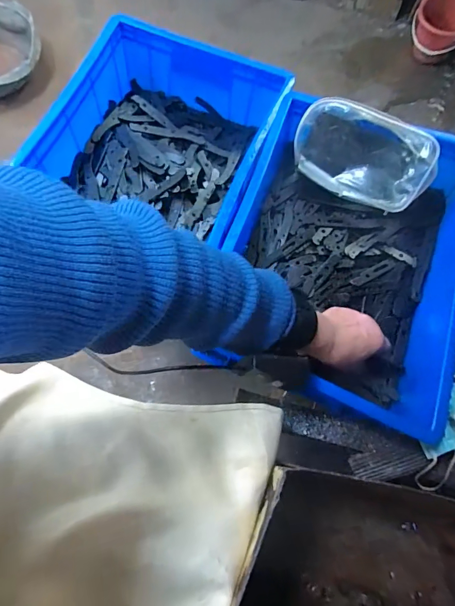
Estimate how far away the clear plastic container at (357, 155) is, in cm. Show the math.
Opposite edges: (296, 130), (432, 182)
Physical size ≈ 21.5 cm
Apparent size = √((432 - 296)² + (182 - 130)²) = 146 px
Focal length ≈ 390 px
Distance = focal length · physical size / apparent size = 390 · 21.5 / 146 = 57.4 cm
